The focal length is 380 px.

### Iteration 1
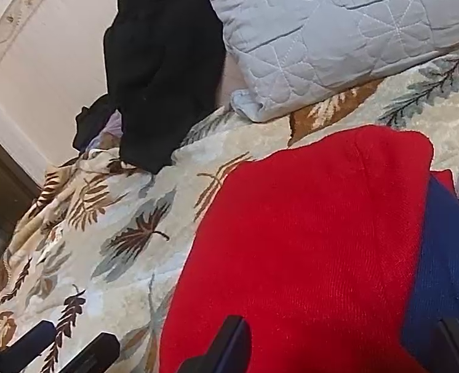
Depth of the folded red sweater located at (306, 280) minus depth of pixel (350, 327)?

~3.2 centimeters

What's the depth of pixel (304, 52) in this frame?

~40.3 centimeters

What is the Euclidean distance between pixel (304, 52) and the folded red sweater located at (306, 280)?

~29.0 centimeters

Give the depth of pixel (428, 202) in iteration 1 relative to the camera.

~19.5 centimeters


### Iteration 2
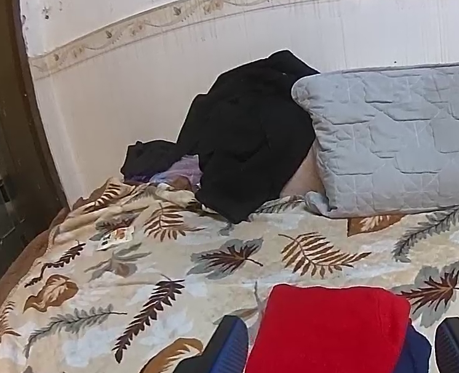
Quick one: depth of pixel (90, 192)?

~161.8 centimeters

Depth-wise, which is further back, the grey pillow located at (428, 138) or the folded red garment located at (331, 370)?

the grey pillow

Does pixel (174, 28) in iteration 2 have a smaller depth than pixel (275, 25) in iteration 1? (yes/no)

no

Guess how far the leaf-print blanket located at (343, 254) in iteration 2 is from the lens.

~66.3 centimeters

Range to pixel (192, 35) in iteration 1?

~59.4 centimeters

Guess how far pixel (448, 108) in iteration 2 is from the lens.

~71.4 centimeters

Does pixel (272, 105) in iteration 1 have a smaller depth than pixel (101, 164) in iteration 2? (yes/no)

yes

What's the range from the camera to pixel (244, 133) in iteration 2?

~95.5 centimeters

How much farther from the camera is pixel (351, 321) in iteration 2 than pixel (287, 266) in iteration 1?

21.6 centimeters

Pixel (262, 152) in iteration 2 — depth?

~90.7 centimeters

